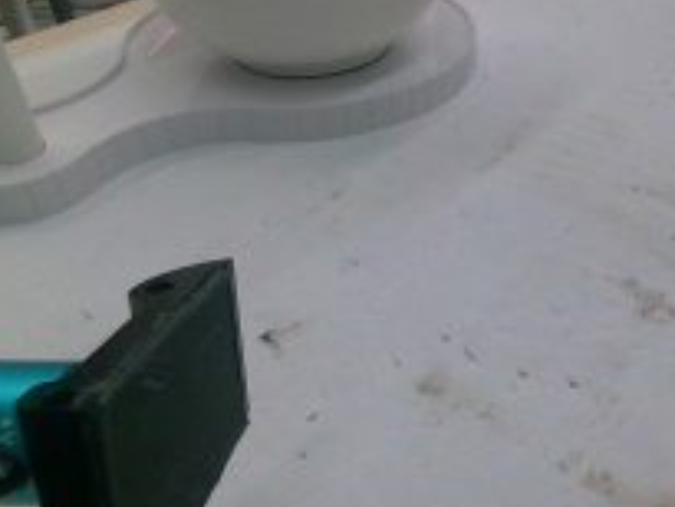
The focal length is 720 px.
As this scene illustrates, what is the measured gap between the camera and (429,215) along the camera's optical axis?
0.258 metres

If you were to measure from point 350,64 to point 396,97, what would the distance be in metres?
0.026

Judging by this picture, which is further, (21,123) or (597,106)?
(597,106)

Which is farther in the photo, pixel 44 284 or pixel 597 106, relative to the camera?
pixel 597 106

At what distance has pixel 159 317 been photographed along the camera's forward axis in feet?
0.295

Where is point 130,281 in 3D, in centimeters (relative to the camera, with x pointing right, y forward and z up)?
(-6.5, 24.2, -0.9)

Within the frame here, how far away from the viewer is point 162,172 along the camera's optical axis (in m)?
0.294

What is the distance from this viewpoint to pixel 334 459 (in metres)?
0.178

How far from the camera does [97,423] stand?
72 mm

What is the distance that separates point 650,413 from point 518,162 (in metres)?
0.131

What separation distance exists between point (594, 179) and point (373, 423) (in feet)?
0.468

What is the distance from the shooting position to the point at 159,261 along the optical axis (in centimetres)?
24.9

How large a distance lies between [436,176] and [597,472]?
14.2 cm

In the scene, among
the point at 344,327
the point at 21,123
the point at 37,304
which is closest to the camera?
the point at 344,327

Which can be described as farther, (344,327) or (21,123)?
(21,123)

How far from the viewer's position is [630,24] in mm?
389

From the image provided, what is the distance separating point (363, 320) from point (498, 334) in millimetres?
41

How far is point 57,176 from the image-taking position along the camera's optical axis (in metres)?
0.275

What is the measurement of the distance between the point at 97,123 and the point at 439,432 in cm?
19.5

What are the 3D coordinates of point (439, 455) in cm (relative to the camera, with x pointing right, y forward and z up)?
(2.6, 17.6, -5.1)

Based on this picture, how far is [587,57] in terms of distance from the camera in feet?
1.175

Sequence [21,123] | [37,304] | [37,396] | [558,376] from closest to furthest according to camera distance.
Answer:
1. [37,396]
2. [558,376]
3. [37,304]
4. [21,123]

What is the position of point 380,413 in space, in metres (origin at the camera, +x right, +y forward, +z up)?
(0.012, 0.188, -0.042)
